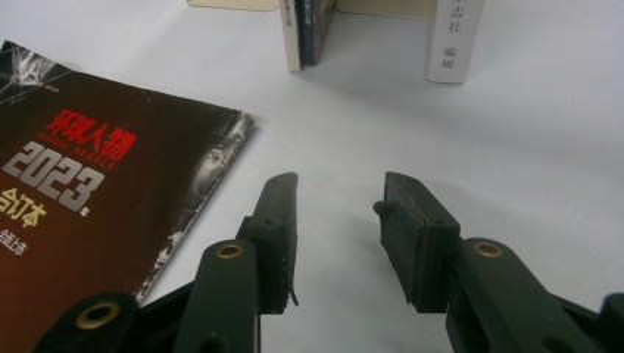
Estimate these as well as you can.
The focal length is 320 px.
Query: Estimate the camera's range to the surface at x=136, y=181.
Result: about 16.2cm
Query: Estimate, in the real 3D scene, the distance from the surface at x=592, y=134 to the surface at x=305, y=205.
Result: about 11.6cm
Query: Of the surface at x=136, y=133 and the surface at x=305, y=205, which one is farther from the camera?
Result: the surface at x=136, y=133
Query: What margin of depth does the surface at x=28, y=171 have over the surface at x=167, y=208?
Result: about 3.4cm
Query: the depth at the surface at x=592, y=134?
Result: about 12.3cm
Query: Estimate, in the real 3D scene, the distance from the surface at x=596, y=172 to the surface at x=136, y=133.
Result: about 21.4cm
